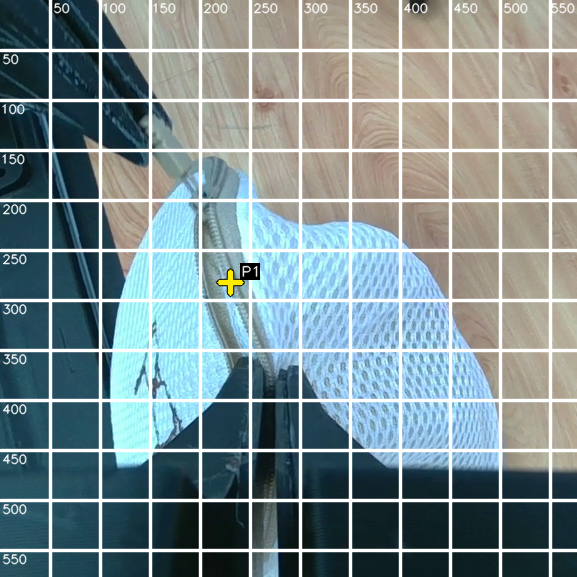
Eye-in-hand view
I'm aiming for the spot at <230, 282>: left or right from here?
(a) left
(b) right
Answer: a
